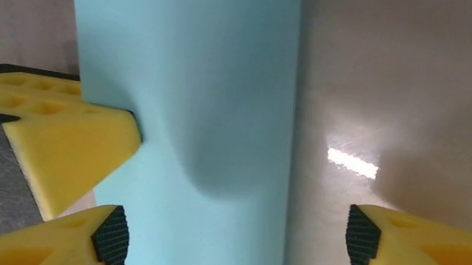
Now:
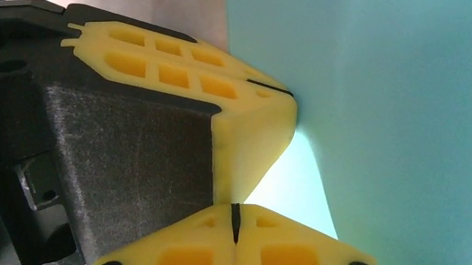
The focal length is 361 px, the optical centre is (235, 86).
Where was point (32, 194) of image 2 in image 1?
out of view
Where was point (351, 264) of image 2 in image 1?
on the gripper
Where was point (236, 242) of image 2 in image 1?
on the gripper
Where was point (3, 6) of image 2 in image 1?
moved
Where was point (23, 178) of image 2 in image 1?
out of view
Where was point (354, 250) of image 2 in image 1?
on the gripper
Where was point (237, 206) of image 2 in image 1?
on the gripper
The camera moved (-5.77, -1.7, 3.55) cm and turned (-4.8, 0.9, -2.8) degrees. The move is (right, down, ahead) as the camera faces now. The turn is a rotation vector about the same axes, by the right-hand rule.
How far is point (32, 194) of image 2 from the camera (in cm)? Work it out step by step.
Match in image 1: out of view, so can't triangulate
Depth ~ 7.9 cm
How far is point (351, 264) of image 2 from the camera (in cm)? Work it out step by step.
Match in image 1: it moves with the camera, so can't triangulate
Depth ~ 6.2 cm
